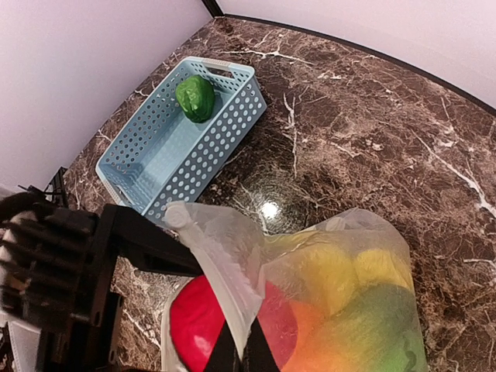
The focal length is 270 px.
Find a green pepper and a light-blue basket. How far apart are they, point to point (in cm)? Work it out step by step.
Green pepper: pixel (195, 97), depth ≈ 46.4 cm
Light-blue basket: pixel (167, 159), depth ≈ 50.1 cm
Offset across the image ≈ 12.6 cm
Depth offset = 50.1 − 46.4 = 3.7 cm
Distance = √(offset across the image² + depth offset²) = √(12.6² + 3.7²) = 13.1 cm
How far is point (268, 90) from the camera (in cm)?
46.9
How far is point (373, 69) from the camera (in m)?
0.39
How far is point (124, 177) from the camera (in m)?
0.50
